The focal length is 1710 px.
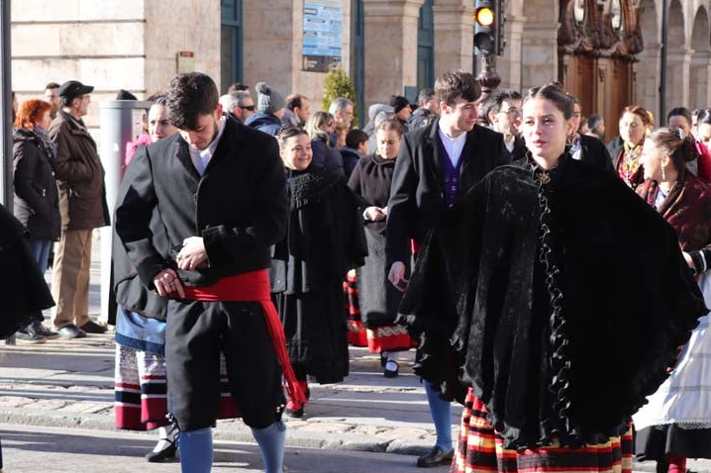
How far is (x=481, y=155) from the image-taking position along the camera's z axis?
8651 mm

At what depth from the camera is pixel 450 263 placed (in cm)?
623

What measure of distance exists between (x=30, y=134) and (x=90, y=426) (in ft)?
12.6

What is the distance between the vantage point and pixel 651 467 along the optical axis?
875cm

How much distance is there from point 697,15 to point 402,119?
3018 centimetres

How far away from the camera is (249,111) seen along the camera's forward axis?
12.7 metres

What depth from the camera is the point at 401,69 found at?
993 inches

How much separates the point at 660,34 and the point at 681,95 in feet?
7.92

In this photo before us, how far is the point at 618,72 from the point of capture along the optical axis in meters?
37.9

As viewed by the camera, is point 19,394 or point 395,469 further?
point 19,394

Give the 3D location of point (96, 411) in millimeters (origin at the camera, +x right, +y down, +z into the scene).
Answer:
(-1500, 1013, 9858)

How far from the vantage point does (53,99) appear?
16029 millimetres

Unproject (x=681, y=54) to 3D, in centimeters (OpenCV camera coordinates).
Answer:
(789, -440, 4167)

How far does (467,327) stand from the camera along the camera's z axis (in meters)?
6.16

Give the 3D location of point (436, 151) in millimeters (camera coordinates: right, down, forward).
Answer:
(408, -429, 8676)

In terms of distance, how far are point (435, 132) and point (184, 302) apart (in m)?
2.54

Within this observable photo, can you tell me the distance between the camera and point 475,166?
28.4ft

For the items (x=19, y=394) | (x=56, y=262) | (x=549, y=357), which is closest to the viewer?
(x=549, y=357)

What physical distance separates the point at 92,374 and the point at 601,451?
19.5 feet

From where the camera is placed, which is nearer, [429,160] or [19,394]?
[429,160]

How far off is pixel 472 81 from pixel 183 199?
2342 millimetres

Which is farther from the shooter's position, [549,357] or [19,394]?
[19,394]

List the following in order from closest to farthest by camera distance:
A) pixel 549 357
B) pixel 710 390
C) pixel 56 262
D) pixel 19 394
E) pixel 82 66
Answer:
pixel 549 357
pixel 710 390
pixel 19 394
pixel 56 262
pixel 82 66
